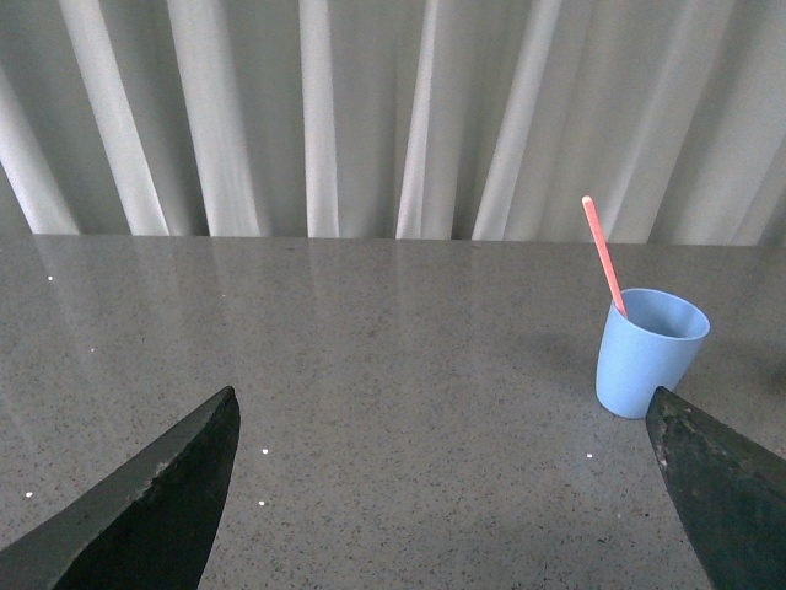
Q: Determine the axial distance between the fingertips and the blue cup at (x=650, y=357).
(A) 1.049 m
(B) 0.241 m
(C) 0.503 m
A: B
Q: left or right of the gripper, the blue cup at (x=650, y=357)?
(A) left
(B) right
A: B
